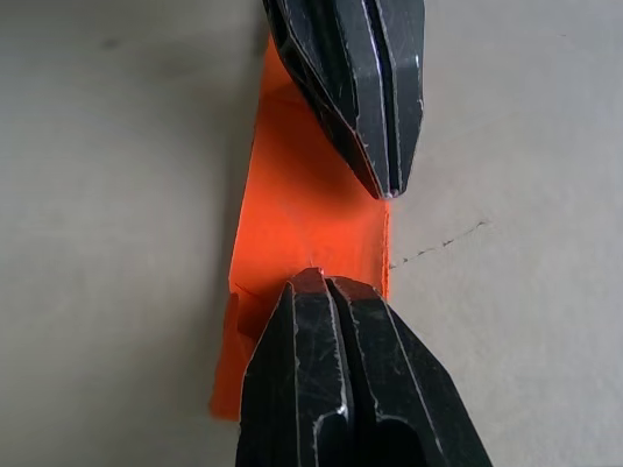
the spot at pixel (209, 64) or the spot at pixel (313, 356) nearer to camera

the spot at pixel (313, 356)

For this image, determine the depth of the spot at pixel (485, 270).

around 11.5 centimeters

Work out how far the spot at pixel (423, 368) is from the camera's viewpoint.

around 7.0 centimeters

